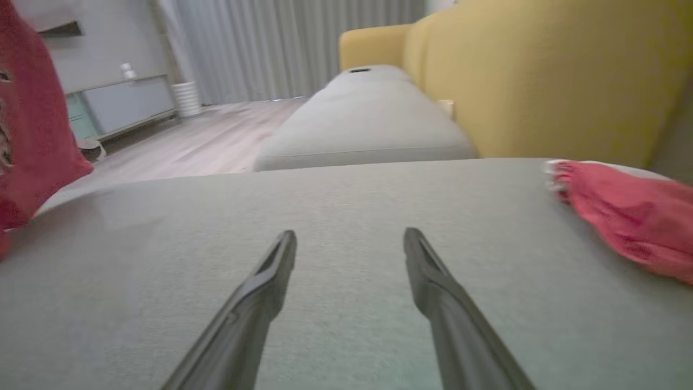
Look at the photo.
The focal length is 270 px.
Let me know whether pixel 166,102 is farther from the camera than 100 cm.
Yep.
Is pixel 574,374 farther from the camera than pixel 409,127, or is it the other way around?
pixel 409,127
Does pixel 330,172 appear closer to the camera than pixel 378,120 in this picture?
Yep.
What distance separates pixel 430,60 from the camera, in centimeters?
130.6
How far away from the viewer does pixel 86,318 sit, in centimeters?
21.1
